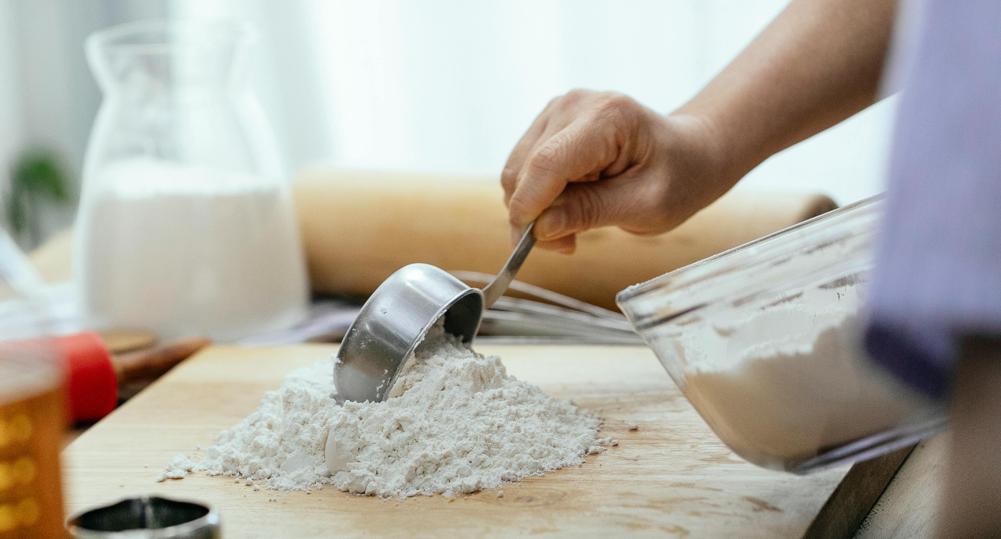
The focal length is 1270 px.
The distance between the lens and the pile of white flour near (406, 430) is 52.6 cm.
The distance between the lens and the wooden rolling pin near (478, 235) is 84.4 cm.
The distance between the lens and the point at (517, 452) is 52.9 cm.
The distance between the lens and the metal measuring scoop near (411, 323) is 56.5 cm.
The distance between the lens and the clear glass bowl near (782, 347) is 43.7 cm.
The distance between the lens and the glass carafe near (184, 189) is 76.6 cm.
